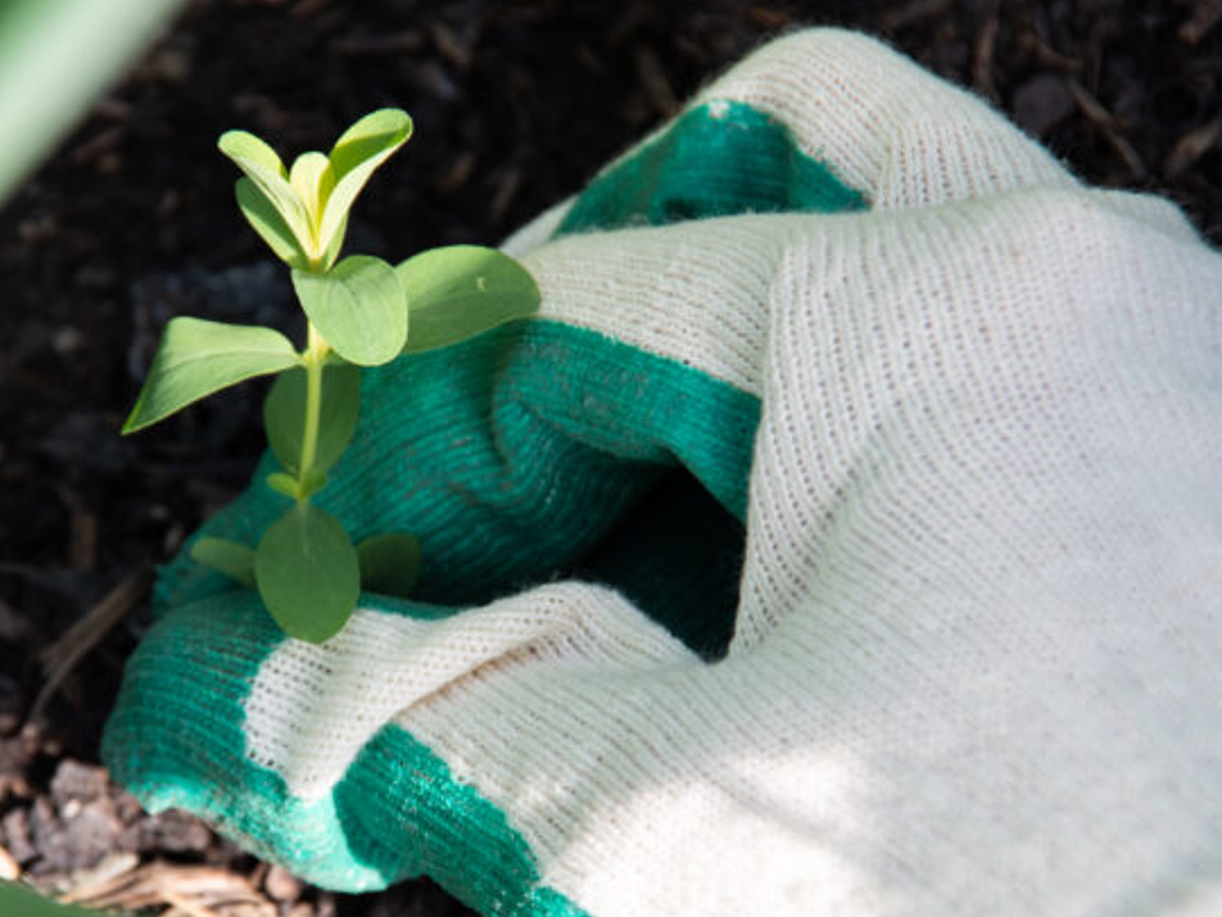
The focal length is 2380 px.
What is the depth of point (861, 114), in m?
0.320
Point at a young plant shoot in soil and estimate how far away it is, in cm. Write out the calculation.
Pixel: (324, 363)
Edges: (284, 628), (372, 112)
Size in the image = sqrt((372 - 284)^2 + (628 - 112)^2) = 523 px
True size: about 6.2 cm
Depth = focal length * true size / size in the image = 2380 * 6.2 / 523 = 28.2 cm
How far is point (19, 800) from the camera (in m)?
0.351
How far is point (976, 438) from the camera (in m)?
0.272
